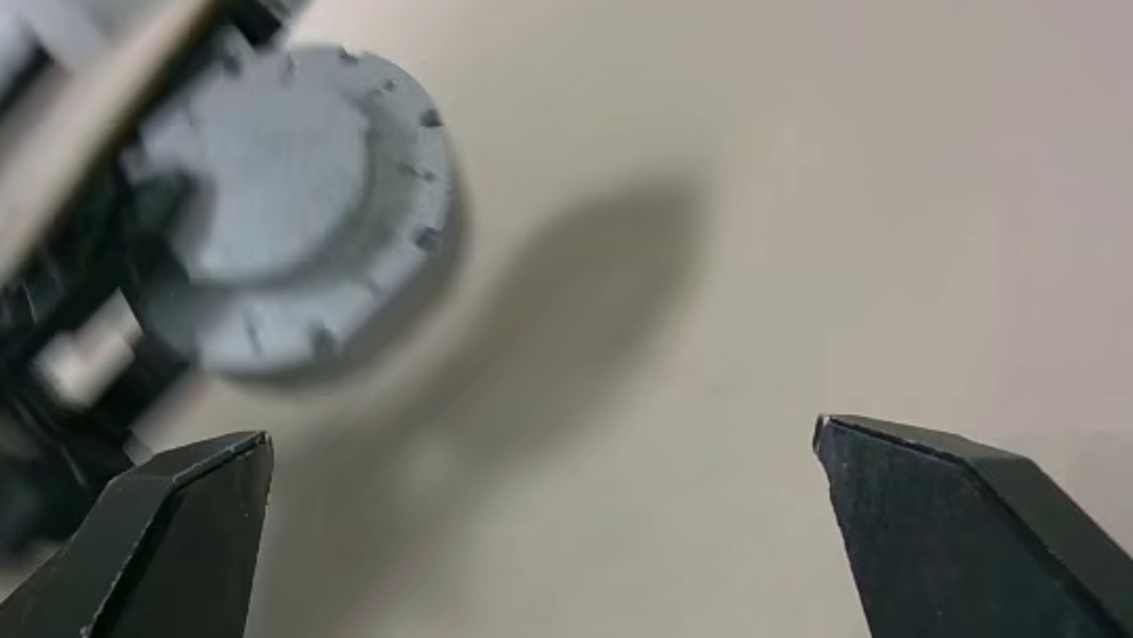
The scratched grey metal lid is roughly 53mm across.
